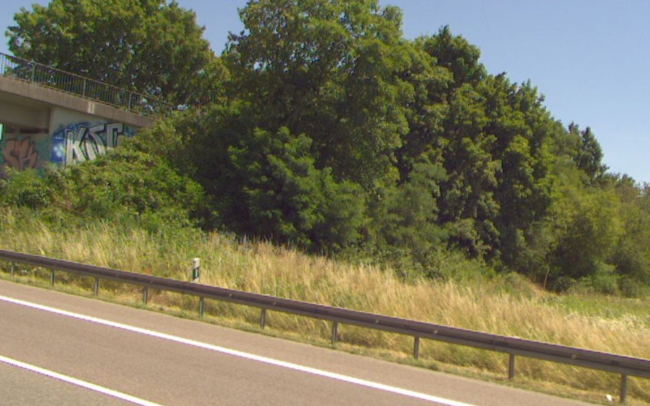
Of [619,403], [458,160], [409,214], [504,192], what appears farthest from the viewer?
[458,160]

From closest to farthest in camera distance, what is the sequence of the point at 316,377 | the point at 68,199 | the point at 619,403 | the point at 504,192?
the point at 316,377 → the point at 619,403 → the point at 68,199 → the point at 504,192

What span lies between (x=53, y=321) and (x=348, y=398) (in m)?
6.40

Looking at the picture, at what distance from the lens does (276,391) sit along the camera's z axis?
332 inches

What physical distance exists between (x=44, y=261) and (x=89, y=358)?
12544mm

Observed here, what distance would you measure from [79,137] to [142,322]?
76.1 feet

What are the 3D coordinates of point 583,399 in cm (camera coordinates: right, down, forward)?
(413, 301, 1090)

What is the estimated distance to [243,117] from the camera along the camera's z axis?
33131mm

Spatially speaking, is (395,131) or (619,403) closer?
(619,403)

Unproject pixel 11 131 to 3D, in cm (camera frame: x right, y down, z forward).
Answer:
(-1602, -345, 3873)

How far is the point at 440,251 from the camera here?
39.5 meters

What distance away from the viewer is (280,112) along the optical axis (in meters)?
34.2

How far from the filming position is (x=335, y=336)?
16.7 metres

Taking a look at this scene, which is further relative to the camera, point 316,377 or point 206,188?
point 206,188

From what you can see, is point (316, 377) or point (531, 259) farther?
point (531, 259)

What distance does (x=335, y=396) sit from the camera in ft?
27.9

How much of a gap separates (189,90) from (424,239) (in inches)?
761

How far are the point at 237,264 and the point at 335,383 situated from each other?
11851mm

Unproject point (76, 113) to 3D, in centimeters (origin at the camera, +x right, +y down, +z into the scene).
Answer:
(-1166, -397, 3544)

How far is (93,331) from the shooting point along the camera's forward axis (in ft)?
39.1

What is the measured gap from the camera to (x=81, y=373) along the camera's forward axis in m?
8.12

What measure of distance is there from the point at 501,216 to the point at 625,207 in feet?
69.8

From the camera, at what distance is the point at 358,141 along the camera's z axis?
34175 millimetres
